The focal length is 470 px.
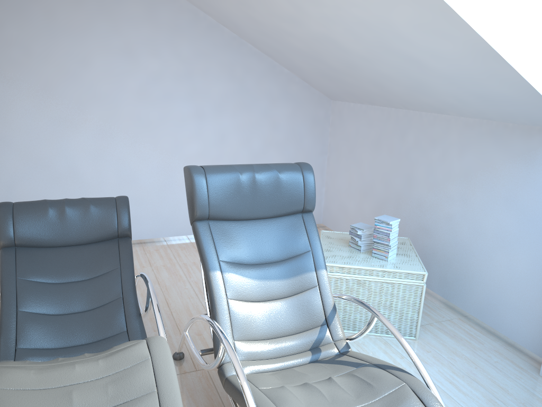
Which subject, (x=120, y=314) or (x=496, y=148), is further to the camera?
(x=496, y=148)

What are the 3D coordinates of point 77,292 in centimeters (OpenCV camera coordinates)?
(-106, 49, 258)

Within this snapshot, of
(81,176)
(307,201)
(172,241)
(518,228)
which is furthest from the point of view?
(172,241)

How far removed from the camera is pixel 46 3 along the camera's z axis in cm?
400

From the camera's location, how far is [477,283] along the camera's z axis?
3.52 metres

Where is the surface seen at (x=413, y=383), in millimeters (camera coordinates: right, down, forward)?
(582, 736, 1922)

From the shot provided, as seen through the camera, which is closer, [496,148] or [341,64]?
[496,148]

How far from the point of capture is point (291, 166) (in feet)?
8.85

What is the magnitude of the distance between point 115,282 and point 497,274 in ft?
8.51

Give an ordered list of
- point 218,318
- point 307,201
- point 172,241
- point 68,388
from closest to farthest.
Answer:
1. point 68,388
2. point 218,318
3. point 307,201
4. point 172,241

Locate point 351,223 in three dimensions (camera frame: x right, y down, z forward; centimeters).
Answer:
(87, 21, 508)

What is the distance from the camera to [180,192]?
490 cm

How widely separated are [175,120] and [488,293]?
3.21m

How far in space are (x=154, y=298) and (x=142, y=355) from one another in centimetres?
57

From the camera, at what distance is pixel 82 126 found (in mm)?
4365

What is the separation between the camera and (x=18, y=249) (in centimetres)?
267

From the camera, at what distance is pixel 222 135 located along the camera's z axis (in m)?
4.91

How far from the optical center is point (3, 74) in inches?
158

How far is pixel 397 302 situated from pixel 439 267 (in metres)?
0.84

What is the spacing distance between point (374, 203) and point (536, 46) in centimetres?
240

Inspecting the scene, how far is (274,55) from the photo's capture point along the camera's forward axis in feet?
15.4

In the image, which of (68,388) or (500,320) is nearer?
(68,388)

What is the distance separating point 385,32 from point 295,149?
8.35 ft
